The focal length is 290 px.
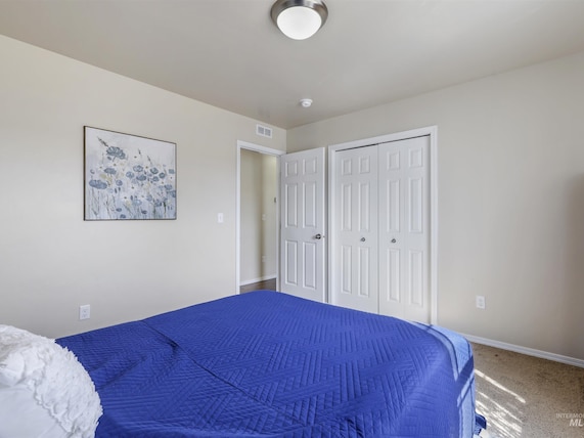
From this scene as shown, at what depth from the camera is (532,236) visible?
2588mm

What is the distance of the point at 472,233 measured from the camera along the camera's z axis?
2866 mm

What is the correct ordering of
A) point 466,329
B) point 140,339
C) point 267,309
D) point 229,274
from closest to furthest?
1. point 140,339
2. point 267,309
3. point 466,329
4. point 229,274

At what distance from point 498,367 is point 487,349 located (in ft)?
1.16

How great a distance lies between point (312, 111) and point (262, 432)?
3379mm

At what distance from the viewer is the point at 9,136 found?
2.03 m

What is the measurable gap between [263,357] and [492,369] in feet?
6.88

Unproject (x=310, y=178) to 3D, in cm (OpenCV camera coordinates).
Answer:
(24, -54, 393)

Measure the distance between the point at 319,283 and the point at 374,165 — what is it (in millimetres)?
1633

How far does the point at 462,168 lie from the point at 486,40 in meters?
1.10

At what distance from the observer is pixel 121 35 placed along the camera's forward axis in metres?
2.05

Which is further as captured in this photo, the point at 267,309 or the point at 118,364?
the point at 267,309

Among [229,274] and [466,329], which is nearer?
[466,329]

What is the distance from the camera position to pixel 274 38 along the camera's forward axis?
6.90 feet

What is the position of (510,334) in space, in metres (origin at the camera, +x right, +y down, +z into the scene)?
(1.93, 1.02, 2.68)

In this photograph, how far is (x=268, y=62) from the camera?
8.01 feet

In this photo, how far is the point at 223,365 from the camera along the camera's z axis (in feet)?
3.62

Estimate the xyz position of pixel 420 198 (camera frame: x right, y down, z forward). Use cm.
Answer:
(134, -22, 313)

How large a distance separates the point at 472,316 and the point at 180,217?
3063 mm

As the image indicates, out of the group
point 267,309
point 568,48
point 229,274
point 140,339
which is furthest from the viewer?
point 229,274

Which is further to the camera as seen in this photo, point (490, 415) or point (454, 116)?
point (454, 116)

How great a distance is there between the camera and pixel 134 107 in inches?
107

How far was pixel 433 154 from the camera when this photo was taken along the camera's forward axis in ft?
9.98
